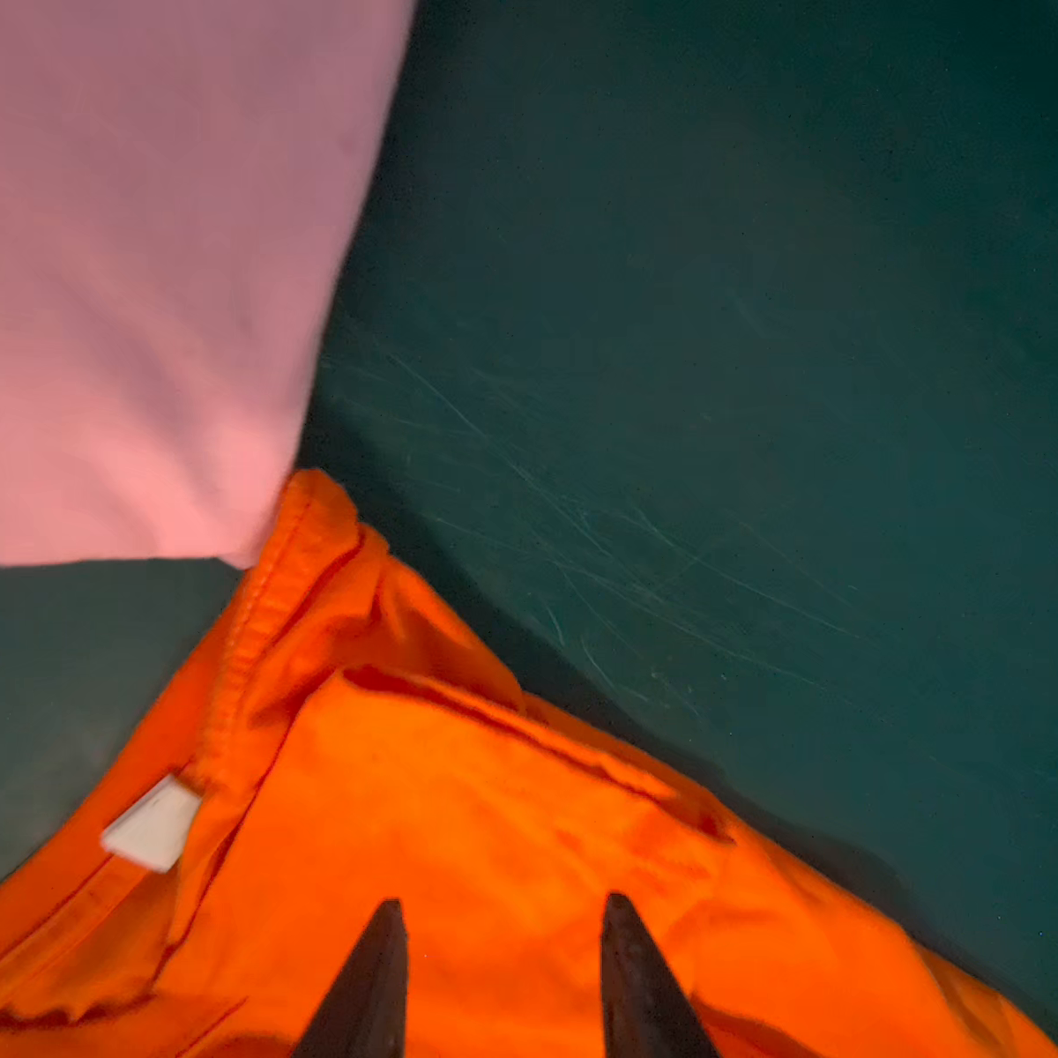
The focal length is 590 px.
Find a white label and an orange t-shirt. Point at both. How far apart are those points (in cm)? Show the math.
White label: pixel (145, 835), depth ≈ 18.2 cm
Orange t-shirt: pixel (368, 755), depth ≈ 18.5 cm
Gap in the image plane ≈ 7.1 cm
Depth gap = 18.5 - 18.2 = 0.3 cm
Total distance = √(gap in the image plane² + depth gap²) = √(7.1² + 0.3²) = 7.1 cm
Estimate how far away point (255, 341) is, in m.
0.140
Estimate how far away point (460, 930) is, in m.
0.211
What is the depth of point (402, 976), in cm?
8.8
